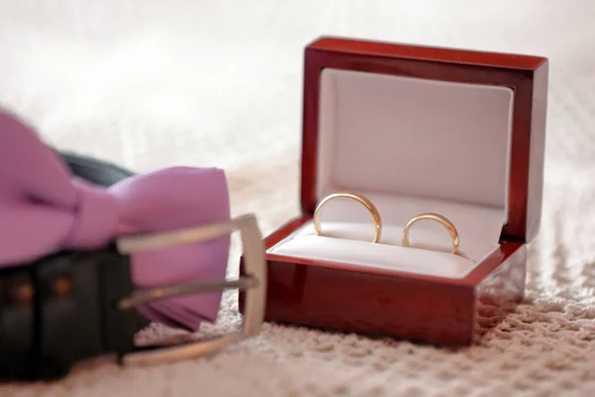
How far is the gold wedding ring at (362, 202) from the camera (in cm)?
48.9
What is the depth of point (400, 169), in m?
0.493
